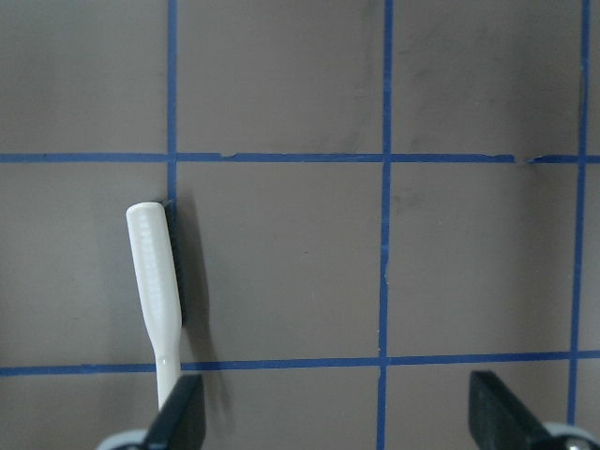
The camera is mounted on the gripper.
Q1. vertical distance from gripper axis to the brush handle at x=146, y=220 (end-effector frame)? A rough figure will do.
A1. up 4 centimetres

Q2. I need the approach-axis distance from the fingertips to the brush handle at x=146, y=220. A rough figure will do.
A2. ~28 centimetres

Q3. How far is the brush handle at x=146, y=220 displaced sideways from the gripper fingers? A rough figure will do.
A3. left 17 centimetres

